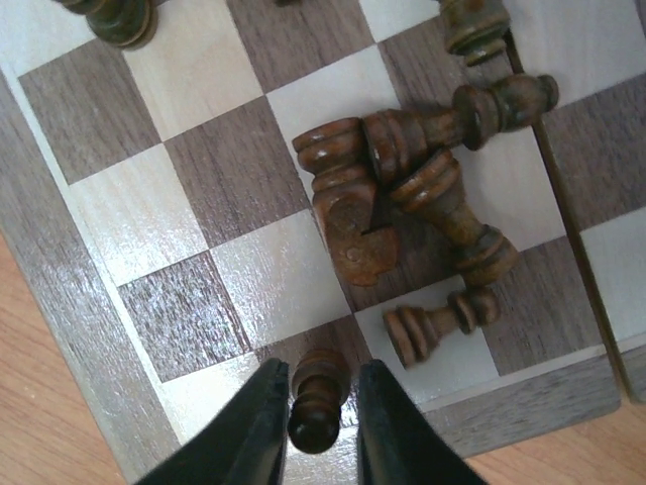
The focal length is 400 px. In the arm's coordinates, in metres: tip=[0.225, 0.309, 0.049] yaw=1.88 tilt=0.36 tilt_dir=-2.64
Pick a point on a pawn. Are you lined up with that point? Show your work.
Pawn: pixel (321, 376)
Spot straight below the gripper: (328, 375)
Gap right in the picture ≈ -0.002 m
Gap up in the picture ≈ -0.003 m
Picture right, in the arm's axes = (cos(yaw), sin(yaw)) = (cos(1.88), sin(1.88)) = (-0.304, 0.953)
Picture up, in the arm's axes = (-sin(yaw), cos(yaw)) = (-0.953, -0.304)
Move = gap right * picture right + gap up * picture up = -0.002 * (-0.304, 0.953) + (-0.003) * (-0.953, -0.304) = (0.003, -0.001) m
Goal = tip + move = (0.225, 0.309) + (0.003, -0.001) = (0.228, 0.308) m
Length of the move = sqrt(0.003^2 + (-0.001)^2) = 0.003 m
Lined up (within 0.02 m)? 0.003 < 0.02, so yes
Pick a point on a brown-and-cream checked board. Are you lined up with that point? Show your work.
Brown-and-cream checked board: pixel (159, 229)
Spot straight below the gripper: (328, 375)
Gap right in the picture ≈ -0.046 m
Gap up in the picture ≈ 0.034 m
Picture right, in the arm's axes = (cos(yaw), sin(yaw)) = (cos(1.88), sin(1.88)) = (-0.304, 0.953)
Picture up, in the arm's axes = (-sin(yaw), cos(yaw)) = (-0.953, -0.304)
Move = gap right * picture right + gap up * picture up = -0.046 * (-0.304, 0.953) + 0.034 * (-0.953, -0.304) = (-0.018, -0.054) m
Goal = tip + move = (0.225, 0.309) + (-0.018, -0.054) = (0.207, 0.255) m
Length of the move = sqrt((-0.018)^2 + (-0.054)^2) = 0.057 m
Lined up (within 0.02 m)? 0.057 >= 0.02, so no
